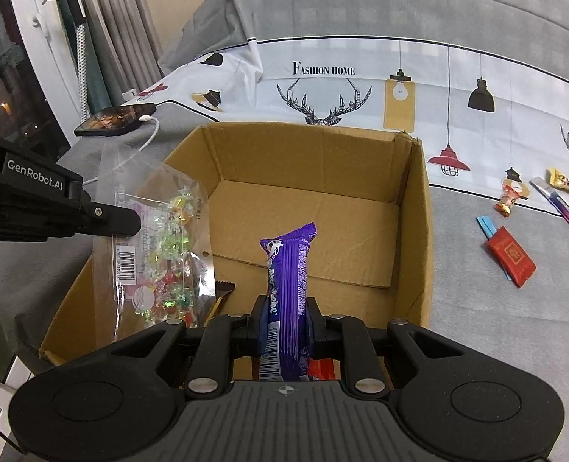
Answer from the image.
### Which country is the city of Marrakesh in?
Marrakesh is in Morocco.

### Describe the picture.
Black grippers hold a wrapped item and a clear bag over an open cardboard box on a grey patterned fabric surface.

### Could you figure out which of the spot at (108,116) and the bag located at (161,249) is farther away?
The spot at (108,116)

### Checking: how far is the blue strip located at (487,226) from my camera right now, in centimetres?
Around 32.9 centimetres

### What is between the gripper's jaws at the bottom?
A shiny purple wrapped bar

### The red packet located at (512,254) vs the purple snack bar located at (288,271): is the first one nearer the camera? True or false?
False

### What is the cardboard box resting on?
Grey and white patterned fabric

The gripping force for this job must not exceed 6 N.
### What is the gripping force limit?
The gripping force limit is 6 N.

